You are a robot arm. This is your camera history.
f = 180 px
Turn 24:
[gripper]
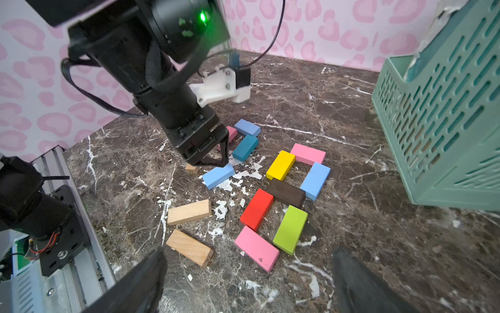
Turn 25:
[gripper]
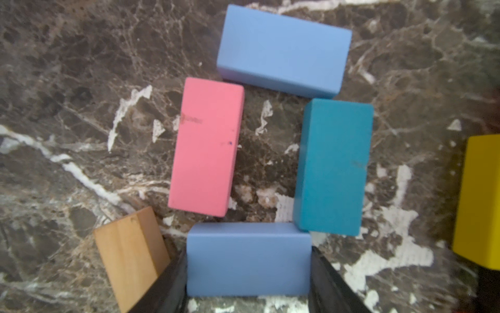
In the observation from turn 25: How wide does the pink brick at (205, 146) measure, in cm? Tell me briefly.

Approximately 3.0 cm.

